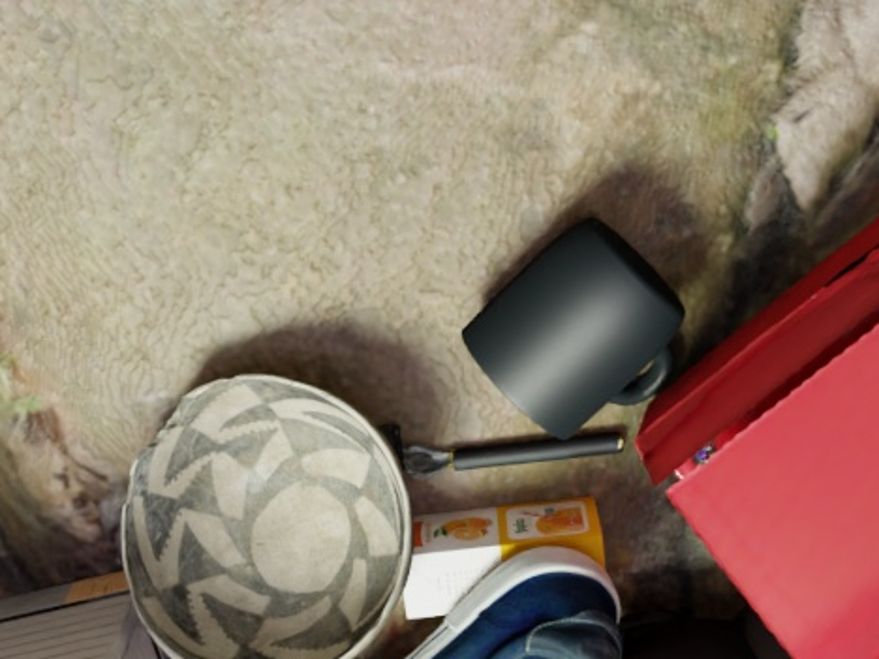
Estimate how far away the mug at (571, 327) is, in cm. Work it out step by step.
Endpoints: (651, 266), (513, 405)
Actual size ~ 10.8 cm
Apparent size = sqrt((651 - 513)**2 + (405 - 266)**2) = 196 px
Focal length ~ 1720 px
Distance from the camera = focal length * actual size / apparent size = 1720 * 10.8 / 196 = 94.8 cm
